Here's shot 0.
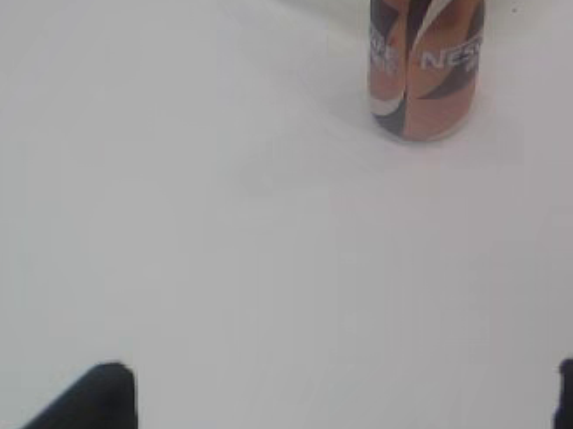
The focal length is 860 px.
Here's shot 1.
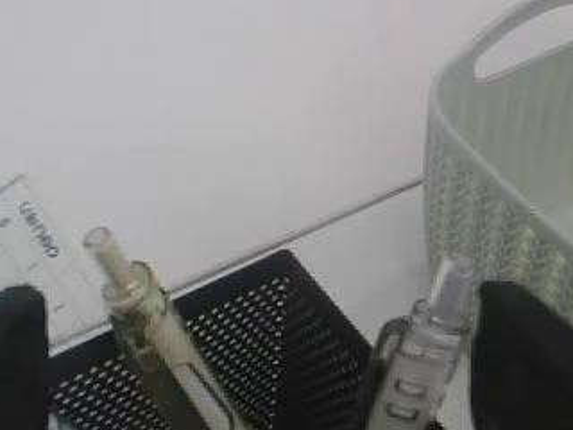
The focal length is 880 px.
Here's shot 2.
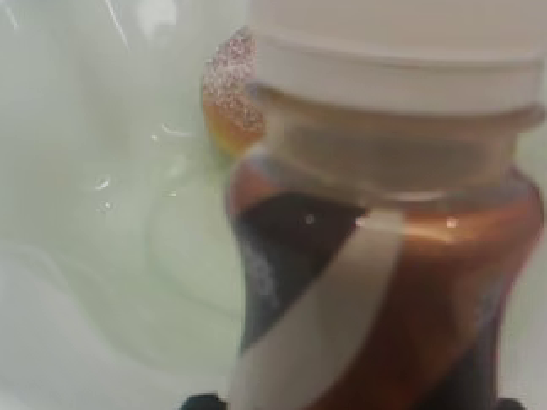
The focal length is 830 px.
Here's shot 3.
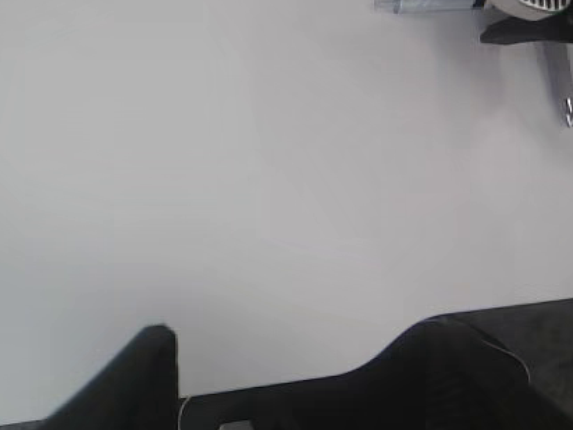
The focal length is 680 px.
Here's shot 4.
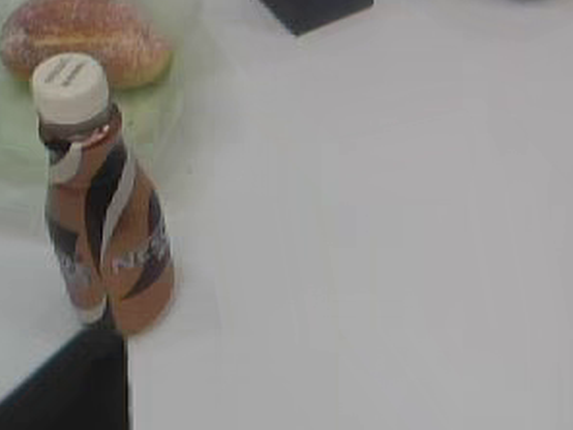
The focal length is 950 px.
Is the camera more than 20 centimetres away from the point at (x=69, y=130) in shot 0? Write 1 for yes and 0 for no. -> 1
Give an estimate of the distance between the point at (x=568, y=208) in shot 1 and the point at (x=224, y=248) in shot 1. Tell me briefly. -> 13.9 centimetres or so.
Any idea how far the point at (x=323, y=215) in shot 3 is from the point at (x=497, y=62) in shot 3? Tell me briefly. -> Just about 13.5 centimetres.
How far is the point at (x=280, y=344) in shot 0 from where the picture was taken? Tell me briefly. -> 39.0 centimetres.
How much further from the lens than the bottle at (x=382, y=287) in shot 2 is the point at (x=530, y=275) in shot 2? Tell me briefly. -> 17.9 centimetres more distance.
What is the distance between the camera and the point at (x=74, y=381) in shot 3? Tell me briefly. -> Close to 33.5 centimetres.
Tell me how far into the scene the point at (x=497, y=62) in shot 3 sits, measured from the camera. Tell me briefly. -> About 38.9 centimetres from the camera.
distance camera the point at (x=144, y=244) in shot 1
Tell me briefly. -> Depth: 33.9 centimetres.
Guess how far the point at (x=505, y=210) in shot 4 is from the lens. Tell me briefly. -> 58.0 centimetres, roughly.
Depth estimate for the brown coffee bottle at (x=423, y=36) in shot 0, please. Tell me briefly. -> The camera is 40.1 centimetres from the brown coffee bottle at (x=423, y=36) in shot 0.
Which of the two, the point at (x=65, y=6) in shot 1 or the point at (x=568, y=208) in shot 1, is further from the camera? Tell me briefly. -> Probably the point at (x=65, y=6) in shot 1.
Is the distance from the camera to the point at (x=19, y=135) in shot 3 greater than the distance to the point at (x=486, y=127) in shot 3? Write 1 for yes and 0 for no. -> 0
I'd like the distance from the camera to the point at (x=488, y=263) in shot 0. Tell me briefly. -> Looks like 41.1 centimetres.
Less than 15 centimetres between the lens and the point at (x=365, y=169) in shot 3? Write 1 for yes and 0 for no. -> 0
